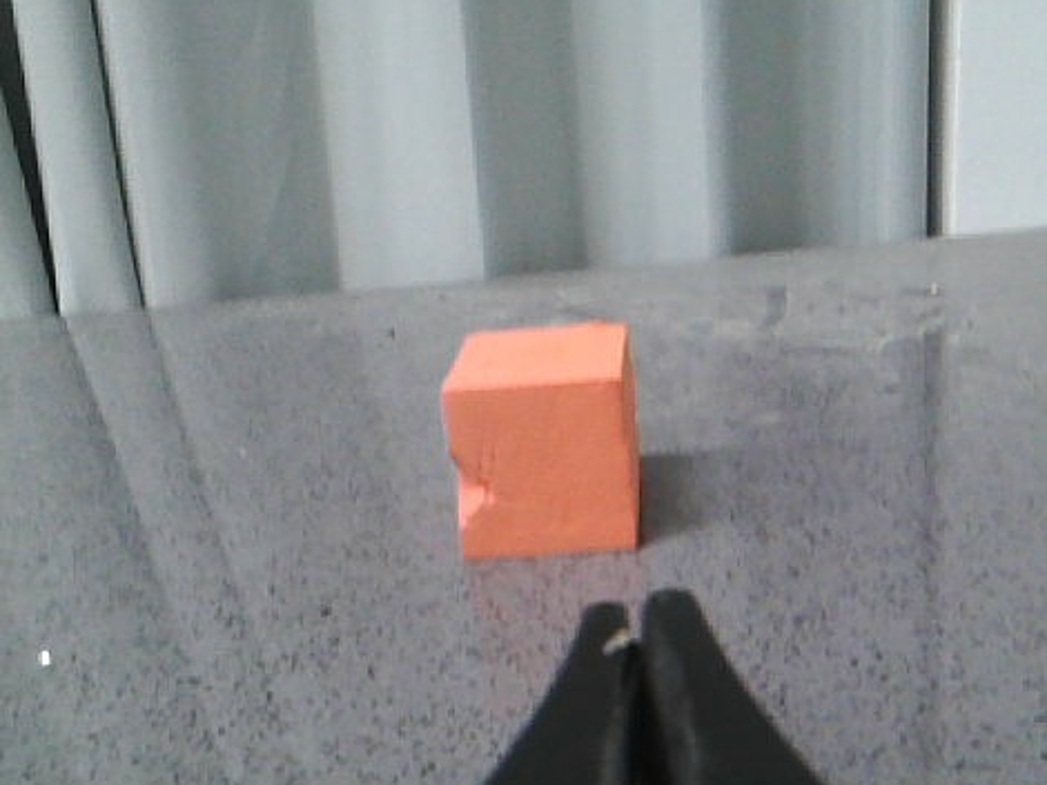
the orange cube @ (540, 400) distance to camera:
14 inches.
